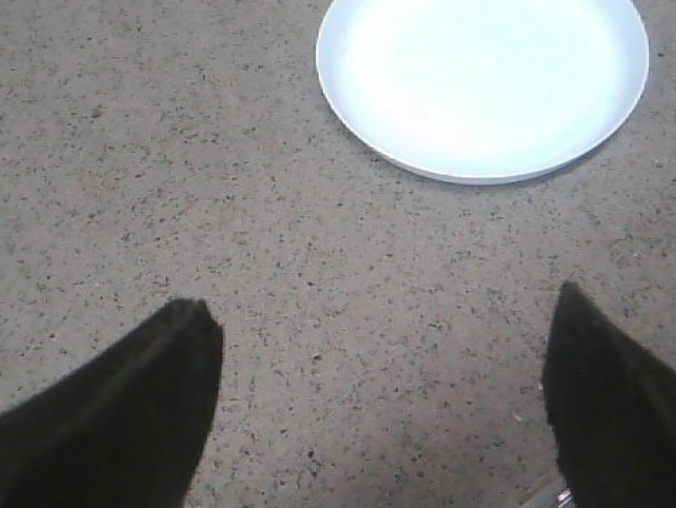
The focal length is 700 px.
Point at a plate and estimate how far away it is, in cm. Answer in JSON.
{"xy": [482, 57], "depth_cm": 40.7}
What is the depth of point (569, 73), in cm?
39.5
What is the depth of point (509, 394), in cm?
30.5
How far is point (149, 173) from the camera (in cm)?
38.2
